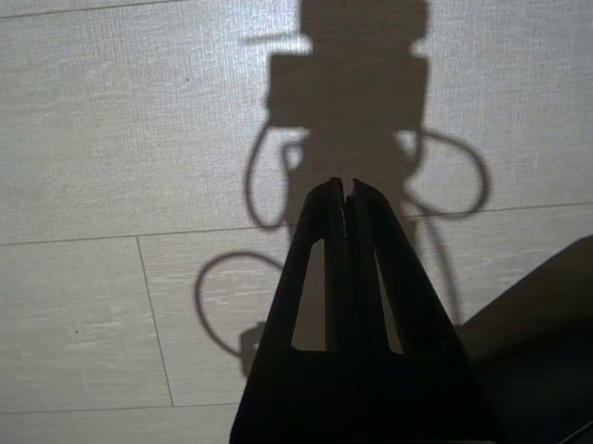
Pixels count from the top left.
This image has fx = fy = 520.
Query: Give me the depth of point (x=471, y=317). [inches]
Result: Approximately 19.4in.
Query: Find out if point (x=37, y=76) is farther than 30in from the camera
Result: No
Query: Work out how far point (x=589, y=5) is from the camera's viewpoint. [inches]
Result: Roughly 15.6in from the viewpoint.
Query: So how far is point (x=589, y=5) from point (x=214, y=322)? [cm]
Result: I'd say 41.9cm.
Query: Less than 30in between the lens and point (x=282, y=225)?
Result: Yes
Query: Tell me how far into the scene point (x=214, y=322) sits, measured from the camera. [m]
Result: I'd estimate 0.504m.
